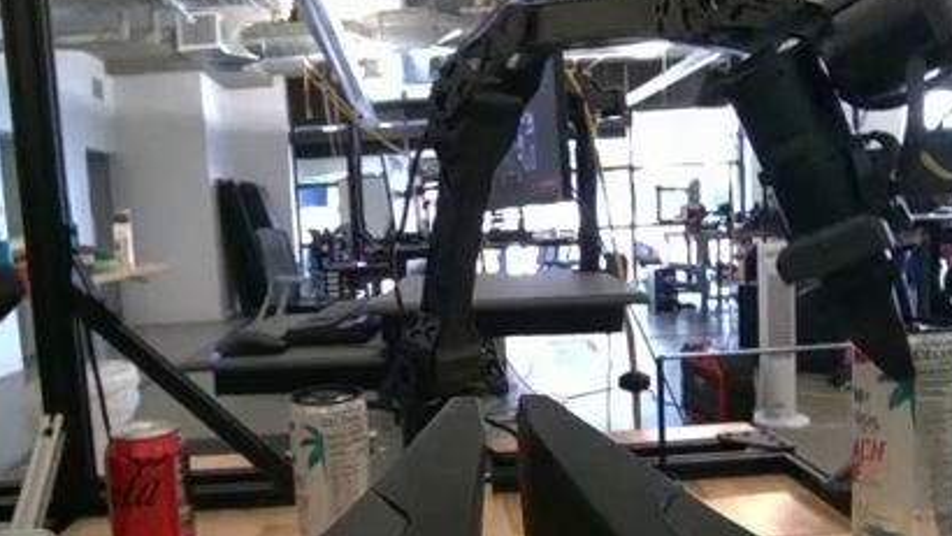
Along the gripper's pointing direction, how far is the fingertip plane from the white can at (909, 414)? ~290mm.
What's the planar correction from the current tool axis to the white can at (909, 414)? 267mm right / 164mm down.
